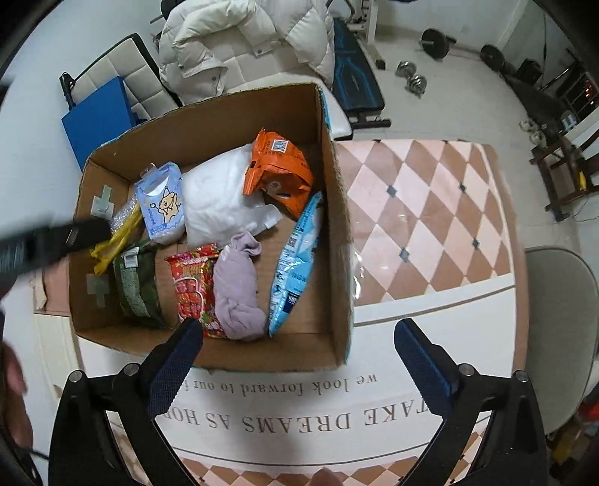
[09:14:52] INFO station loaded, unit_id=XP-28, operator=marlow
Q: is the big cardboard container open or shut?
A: it's open at the top.
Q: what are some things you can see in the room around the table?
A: a white puffy jacket, dumbbells, a barbell, chairs
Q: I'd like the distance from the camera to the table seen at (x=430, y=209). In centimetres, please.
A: 25.5
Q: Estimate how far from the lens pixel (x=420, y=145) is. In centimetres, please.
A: 26.5
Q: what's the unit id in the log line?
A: XP-28
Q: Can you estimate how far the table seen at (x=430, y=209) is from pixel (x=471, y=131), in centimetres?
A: 131.3
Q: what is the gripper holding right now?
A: nothing, it's empty
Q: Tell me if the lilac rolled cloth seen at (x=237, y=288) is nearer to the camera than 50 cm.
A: Yep.
